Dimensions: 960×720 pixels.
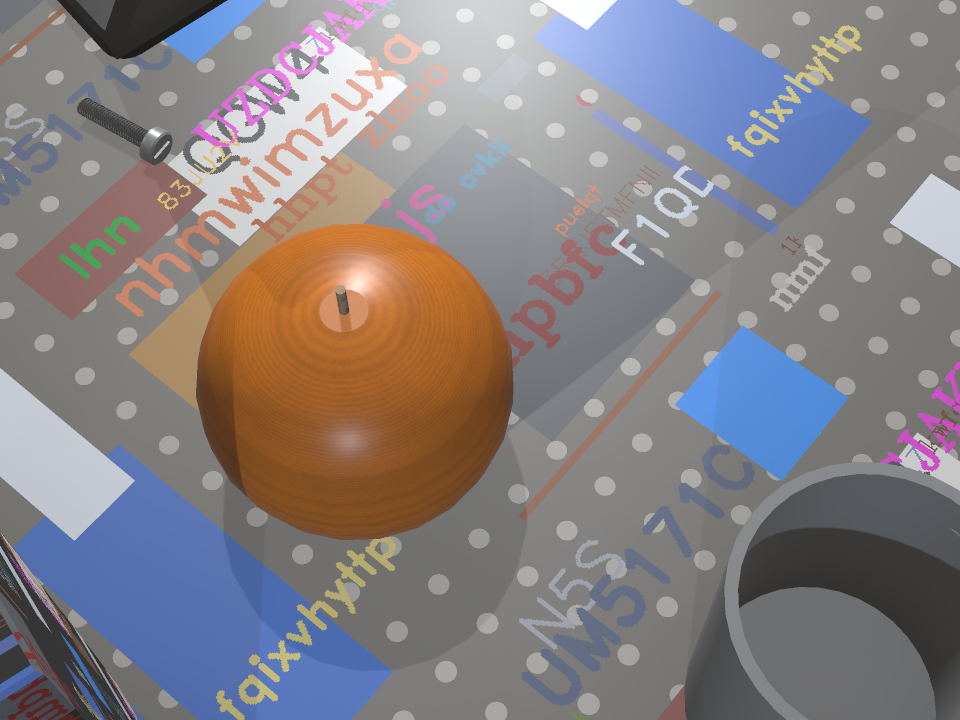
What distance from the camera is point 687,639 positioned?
1.397 feet

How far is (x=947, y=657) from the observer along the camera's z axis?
1.312 feet

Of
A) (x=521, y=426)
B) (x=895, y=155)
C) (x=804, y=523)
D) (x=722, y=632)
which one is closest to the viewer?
(x=722, y=632)

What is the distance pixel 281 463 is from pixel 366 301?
1.76 inches

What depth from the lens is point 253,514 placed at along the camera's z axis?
44.3cm

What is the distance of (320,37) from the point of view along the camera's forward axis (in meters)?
0.52

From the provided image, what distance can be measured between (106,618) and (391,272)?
0.418 feet

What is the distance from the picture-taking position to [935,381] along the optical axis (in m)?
0.46

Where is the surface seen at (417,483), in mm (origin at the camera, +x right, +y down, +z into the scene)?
(-15, 31, 390)

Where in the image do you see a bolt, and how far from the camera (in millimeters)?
(146,140), 489 millimeters

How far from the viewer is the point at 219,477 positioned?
0.45 m

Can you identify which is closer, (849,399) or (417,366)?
(417,366)

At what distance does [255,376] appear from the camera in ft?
1.26

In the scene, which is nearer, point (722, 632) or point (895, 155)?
point (722, 632)

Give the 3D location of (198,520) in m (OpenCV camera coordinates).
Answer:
(-0.079, 0.045, 0.443)

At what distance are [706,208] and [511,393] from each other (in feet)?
0.37

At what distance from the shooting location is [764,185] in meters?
0.49

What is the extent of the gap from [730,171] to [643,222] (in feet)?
0.11
